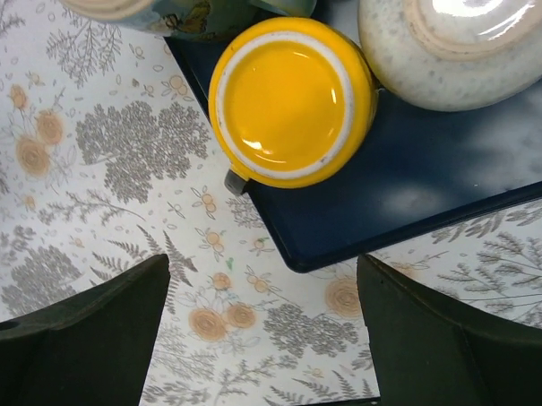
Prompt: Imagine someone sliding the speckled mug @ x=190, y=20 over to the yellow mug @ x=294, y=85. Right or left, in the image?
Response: right

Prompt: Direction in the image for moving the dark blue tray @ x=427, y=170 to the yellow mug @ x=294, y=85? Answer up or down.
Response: up

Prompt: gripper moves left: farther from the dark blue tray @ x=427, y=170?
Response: yes

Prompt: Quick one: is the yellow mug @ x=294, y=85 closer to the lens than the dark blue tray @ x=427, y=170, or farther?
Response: closer

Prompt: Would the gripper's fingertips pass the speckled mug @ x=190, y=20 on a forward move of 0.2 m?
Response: yes

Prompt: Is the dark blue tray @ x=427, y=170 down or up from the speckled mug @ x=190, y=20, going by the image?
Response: down

